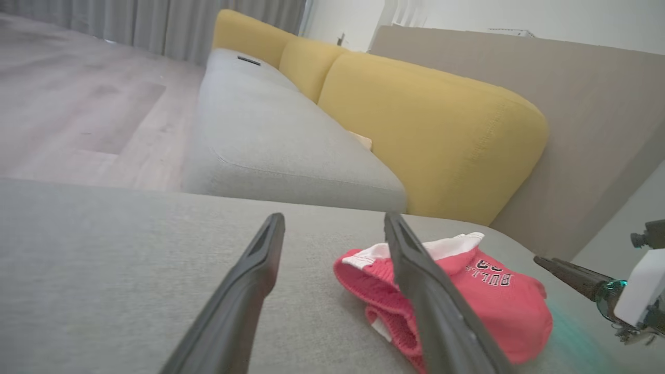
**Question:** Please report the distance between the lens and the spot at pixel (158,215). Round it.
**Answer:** 25cm

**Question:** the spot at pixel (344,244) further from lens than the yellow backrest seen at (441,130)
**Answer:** No

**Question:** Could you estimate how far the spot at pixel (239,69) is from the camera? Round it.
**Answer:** 131cm

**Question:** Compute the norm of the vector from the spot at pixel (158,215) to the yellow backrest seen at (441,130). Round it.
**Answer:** 71cm

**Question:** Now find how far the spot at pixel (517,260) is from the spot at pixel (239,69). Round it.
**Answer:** 142cm

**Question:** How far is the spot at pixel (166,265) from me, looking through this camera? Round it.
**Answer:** 20cm

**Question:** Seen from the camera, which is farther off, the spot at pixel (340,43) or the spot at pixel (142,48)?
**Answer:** The spot at pixel (142,48)

